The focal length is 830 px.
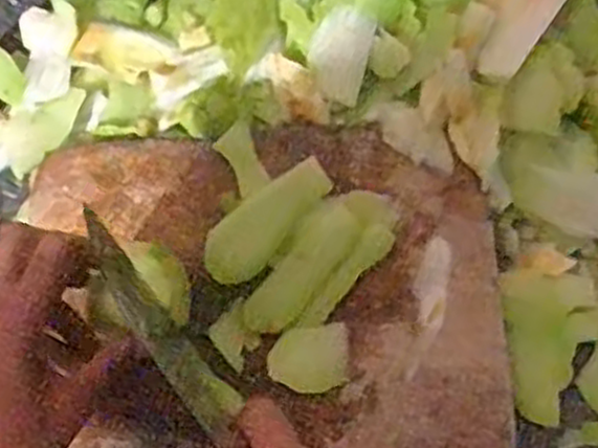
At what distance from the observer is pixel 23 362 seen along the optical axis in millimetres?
376

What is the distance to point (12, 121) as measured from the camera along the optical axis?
55.2 centimetres

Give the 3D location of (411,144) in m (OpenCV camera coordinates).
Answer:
(0.071, -0.050, 0.531)

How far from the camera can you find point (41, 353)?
380 mm

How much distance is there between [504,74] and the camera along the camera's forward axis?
19.62 inches

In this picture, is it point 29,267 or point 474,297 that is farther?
point 474,297

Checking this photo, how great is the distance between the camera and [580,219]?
1.740 ft

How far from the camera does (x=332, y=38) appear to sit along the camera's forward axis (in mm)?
527

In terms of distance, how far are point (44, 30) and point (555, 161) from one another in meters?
0.352

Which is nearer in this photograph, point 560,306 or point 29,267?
point 29,267

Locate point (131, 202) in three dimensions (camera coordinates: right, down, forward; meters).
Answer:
(-0.108, -0.014, 0.527)

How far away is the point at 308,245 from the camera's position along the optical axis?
1.672 feet

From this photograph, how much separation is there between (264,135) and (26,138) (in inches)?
6.32

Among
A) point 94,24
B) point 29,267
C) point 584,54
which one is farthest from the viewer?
point 94,24

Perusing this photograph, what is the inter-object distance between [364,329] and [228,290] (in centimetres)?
8.8

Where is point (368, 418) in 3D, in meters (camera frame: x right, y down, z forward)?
(0.042, 0.119, 0.509)

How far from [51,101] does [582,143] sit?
346 mm

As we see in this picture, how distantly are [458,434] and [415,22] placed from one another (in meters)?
0.255

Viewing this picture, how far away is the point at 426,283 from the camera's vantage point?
1.700 feet

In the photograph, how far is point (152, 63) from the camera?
0.557 metres

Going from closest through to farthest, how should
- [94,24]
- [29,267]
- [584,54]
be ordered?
[29,267], [584,54], [94,24]

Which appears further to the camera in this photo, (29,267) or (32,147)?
(32,147)

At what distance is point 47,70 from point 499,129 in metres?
0.299
